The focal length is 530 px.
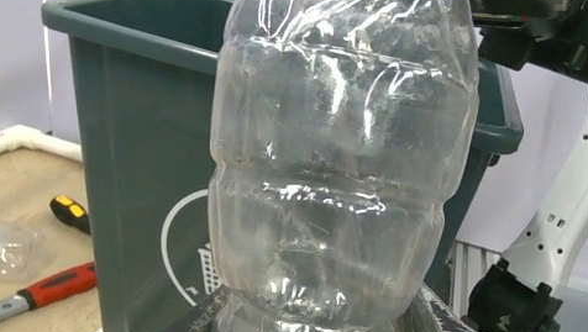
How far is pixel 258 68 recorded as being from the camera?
0.110m

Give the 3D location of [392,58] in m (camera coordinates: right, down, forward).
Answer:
(0.020, -0.022, 0.108)

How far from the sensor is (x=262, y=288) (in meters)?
0.110

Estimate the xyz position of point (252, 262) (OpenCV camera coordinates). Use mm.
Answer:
(-8, 20, 111)

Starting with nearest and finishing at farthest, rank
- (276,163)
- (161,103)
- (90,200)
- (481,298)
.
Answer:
(276,163) → (161,103) → (90,200) → (481,298)

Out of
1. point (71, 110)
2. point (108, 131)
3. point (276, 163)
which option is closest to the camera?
point (276, 163)

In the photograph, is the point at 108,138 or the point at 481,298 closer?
the point at 108,138

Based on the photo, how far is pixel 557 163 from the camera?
0.752m

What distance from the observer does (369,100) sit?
0.106 meters

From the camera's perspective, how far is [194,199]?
0.384 meters

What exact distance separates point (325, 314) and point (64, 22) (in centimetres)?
31.1

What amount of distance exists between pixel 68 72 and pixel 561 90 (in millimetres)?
792

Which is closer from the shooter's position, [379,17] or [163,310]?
[379,17]

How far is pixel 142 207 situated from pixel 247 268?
0.312 metres

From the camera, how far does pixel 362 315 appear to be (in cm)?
10.9

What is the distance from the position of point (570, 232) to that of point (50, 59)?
859 millimetres

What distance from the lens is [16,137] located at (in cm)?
89.3

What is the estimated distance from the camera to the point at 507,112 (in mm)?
334

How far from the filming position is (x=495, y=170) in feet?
2.577

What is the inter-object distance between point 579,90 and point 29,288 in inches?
28.64

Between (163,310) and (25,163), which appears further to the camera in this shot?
(25,163)

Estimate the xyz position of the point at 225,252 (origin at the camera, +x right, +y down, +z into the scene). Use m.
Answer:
(-0.014, 0.019, 0.115)
